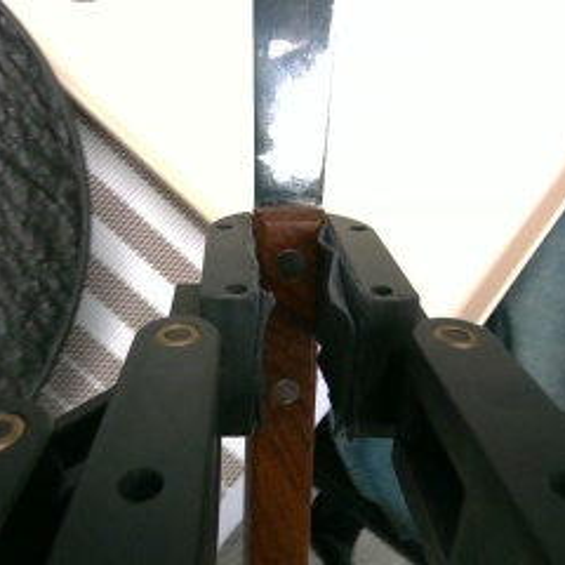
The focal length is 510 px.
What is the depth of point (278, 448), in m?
0.110
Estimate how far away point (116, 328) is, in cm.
19.1
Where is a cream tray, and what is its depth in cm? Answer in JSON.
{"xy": [483, 107], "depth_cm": 23.3}
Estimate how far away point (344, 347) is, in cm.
8.6
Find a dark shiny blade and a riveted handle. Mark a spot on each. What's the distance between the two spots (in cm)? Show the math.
Dark shiny blade: at (293, 107), depth ≈ 9.9 cm
Riveted handle: at (286, 389), depth ≈ 10.8 cm
Difference across the image ≈ 5.7 cm
Depth difference = 10.8 − 9.9 = 0.9 cm
Distance = √(difference across the image² + depth difference²) = √(5.7² + 0.9²) = 5.8 cm
